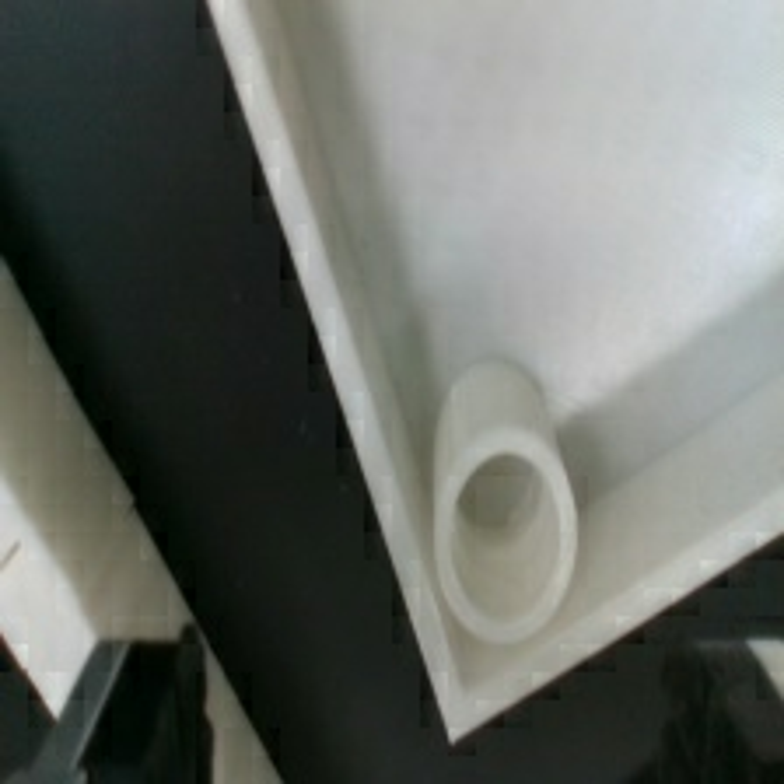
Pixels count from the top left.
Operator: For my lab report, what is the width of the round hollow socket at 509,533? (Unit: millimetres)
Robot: 31
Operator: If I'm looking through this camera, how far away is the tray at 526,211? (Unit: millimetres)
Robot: 137
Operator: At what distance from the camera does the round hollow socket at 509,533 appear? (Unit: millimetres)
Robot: 149
